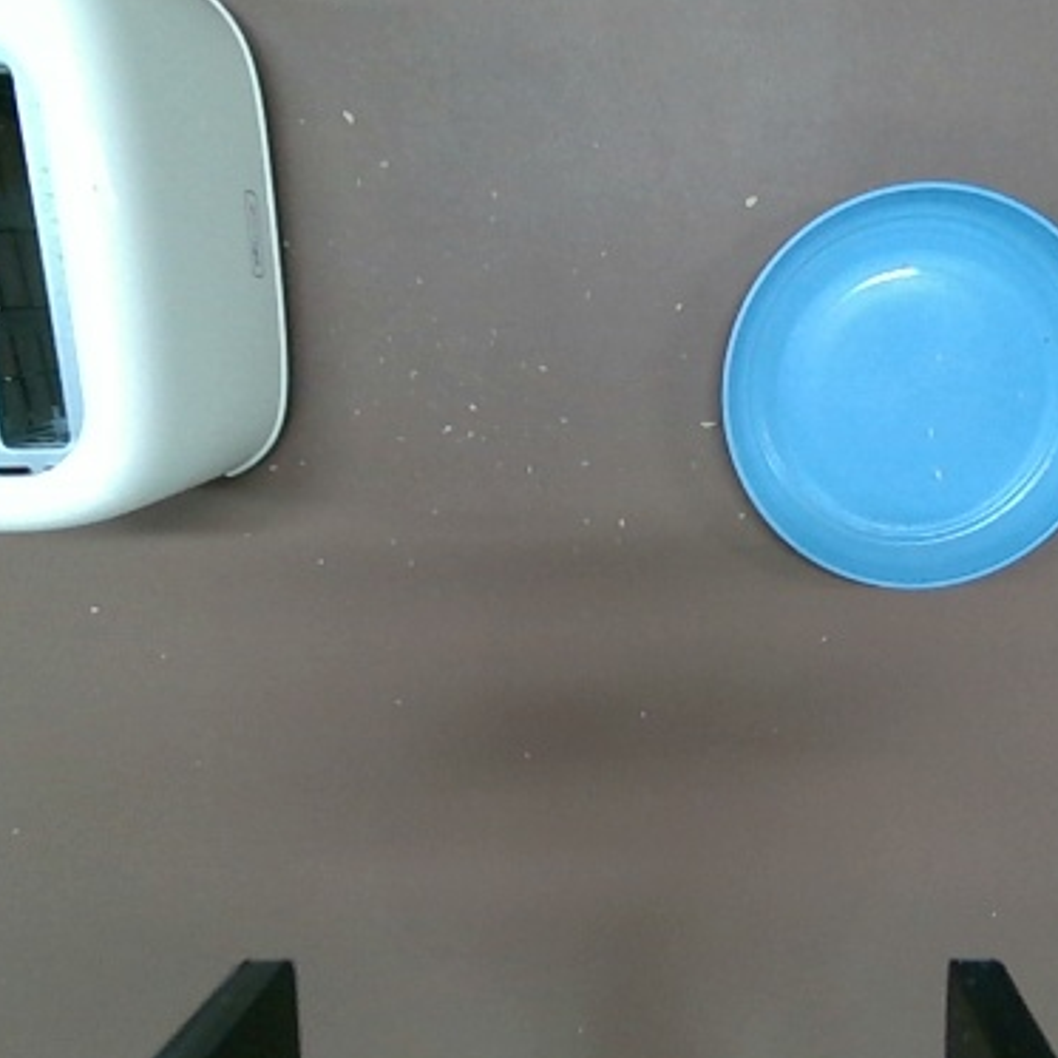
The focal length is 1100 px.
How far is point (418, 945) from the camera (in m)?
0.635
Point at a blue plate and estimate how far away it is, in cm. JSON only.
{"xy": [923, 364], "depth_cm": 55.4}
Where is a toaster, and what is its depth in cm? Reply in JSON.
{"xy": [35, 273], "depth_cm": 41.3}
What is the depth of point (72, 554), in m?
0.570
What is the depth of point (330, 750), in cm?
60.3
